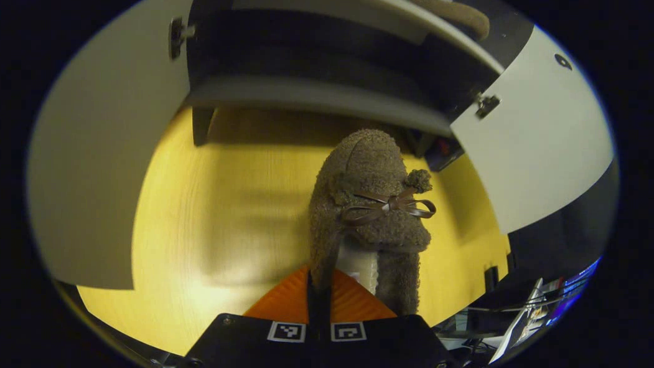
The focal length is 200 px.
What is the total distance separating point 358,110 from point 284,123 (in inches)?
6.54

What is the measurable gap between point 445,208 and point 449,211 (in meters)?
0.016

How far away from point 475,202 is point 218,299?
0.634 meters

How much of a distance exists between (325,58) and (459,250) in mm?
554

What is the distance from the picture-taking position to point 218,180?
0.275 m

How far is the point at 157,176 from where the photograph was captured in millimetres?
243

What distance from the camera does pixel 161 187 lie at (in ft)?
0.780

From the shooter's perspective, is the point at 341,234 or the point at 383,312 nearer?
the point at 383,312

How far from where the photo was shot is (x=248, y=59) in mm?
277

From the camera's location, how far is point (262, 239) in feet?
0.826

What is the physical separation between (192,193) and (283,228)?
153mm

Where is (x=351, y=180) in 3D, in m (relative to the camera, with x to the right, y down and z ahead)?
(0.017, -0.003, 0.138)

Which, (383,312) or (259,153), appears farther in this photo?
(259,153)

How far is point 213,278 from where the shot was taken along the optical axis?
20.3cm

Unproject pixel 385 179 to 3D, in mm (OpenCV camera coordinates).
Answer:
(43, -4, 142)

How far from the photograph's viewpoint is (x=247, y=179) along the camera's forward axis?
29.1cm

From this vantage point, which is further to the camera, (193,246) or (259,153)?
(259,153)

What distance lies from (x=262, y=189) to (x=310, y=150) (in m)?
0.124

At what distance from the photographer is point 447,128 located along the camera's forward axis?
1.082ft

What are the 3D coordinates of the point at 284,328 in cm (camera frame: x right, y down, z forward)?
(-1.7, 6.7, 5.9)

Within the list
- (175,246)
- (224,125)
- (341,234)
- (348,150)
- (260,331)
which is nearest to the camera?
(260,331)

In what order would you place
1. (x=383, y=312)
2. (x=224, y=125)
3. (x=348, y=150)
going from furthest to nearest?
1. (x=224, y=125)
2. (x=348, y=150)
3. (x=383, y=312)

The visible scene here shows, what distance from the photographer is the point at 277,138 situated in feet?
1.149
